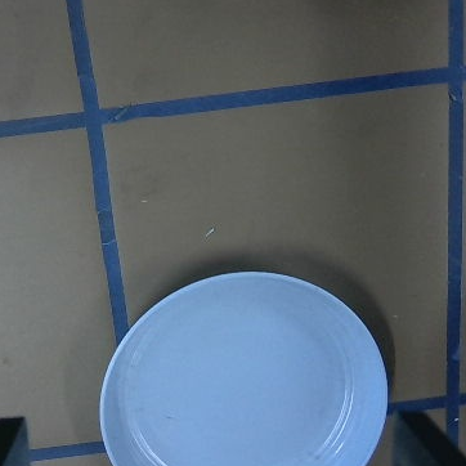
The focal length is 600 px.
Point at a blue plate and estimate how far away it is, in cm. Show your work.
Position in the image: (245, 391)
Edge pixels: (101, 396), (388, 396)
Size in the image = 388 - 101 = 287 px
Real size: about 20.0 cm
Distance = focal length * real size / size in the image = 600 * 20.0 / 287 = 41.8 cm
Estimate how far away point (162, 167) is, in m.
0.396
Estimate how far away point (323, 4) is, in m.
0.376
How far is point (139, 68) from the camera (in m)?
0.380
